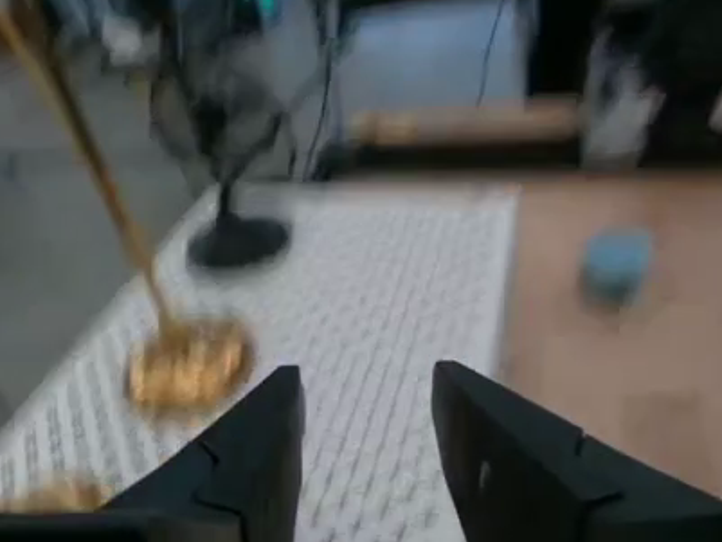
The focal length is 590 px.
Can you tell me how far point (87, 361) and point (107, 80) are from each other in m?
4.676

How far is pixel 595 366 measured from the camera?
0.426 m

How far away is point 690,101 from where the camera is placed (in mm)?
593

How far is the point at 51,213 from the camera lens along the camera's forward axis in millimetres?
2709

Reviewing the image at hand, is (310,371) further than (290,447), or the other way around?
(310,371)

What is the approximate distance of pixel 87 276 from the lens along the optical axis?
222.0 centimetres

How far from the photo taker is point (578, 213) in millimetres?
574

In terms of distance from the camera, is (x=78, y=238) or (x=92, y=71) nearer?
(x=78, y=238)

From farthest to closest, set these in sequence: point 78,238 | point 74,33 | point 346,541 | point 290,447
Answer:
point 74,33, point 78,238, point 346,541, point 290,447

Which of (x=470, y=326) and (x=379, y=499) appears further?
(x=470, y=326)

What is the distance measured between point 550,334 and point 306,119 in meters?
2.706

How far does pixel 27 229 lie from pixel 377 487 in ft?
9.465

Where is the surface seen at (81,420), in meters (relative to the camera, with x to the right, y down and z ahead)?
(-0.135, 0.072, 0.268)

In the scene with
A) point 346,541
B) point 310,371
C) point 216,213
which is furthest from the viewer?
point 216,213

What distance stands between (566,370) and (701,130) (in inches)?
13.32

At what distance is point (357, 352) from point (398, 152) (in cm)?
46.7

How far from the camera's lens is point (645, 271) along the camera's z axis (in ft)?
1.492

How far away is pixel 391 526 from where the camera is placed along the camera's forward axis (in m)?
0.205

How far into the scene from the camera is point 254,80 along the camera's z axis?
2.409 metres

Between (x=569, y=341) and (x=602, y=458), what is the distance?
40.1cm

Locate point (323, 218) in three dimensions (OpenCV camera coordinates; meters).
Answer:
(-0.025, -0.034, 0.377)

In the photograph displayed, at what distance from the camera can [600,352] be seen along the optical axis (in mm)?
436

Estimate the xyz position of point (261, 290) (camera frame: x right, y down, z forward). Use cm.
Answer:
(-5.7, 1.1, 32.7)
